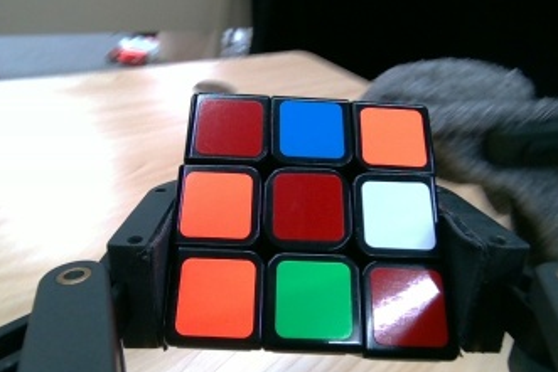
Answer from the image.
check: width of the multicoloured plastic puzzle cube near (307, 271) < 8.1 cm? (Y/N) Y
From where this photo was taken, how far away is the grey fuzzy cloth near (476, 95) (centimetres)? 21 cm from the camera.
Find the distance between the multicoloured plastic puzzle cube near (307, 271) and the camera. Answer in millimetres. Approximately 82 mm.
